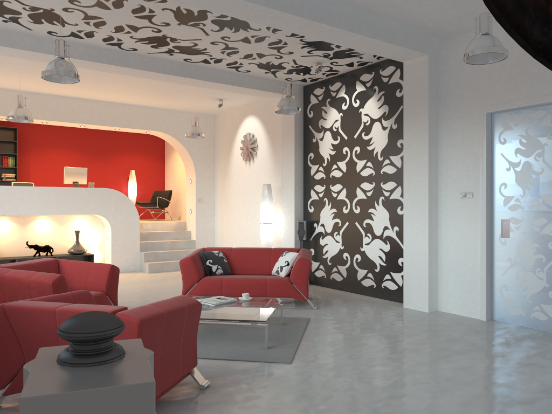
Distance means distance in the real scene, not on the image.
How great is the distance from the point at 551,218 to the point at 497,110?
1.36 meters

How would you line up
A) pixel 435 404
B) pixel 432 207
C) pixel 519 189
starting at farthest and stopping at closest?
1. pixel 432 207
2. pixel 519 189
3. pixel 435 404

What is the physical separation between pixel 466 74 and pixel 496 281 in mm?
2554

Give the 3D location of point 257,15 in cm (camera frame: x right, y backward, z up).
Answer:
(-19, -486, 195)

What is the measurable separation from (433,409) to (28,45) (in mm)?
6014

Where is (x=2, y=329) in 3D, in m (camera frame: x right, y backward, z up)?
(-1.74, -3.04, -0.78)

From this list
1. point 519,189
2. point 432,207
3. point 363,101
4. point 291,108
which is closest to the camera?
point 519,189

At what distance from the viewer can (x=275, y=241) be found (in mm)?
9210

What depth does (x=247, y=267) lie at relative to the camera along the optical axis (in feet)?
22.9

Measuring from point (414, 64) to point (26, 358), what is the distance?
5509 millimetres

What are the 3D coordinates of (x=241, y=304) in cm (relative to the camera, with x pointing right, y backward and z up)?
(-38, -521, -106)

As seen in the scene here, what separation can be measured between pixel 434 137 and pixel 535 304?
2.33m

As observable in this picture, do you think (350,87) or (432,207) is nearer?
(432,207)

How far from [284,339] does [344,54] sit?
4078 millimetres

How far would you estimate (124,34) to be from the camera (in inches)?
234

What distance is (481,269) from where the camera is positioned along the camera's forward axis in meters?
5.72

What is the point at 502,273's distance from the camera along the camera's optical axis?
5626 mm

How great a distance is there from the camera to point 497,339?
192 inches

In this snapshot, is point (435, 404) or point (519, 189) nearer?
point (435, 404)

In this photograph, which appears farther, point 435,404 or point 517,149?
point 517,149

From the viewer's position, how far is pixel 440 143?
20.4 ft

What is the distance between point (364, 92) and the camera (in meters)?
7.30

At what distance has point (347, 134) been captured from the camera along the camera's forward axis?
25.0 ft
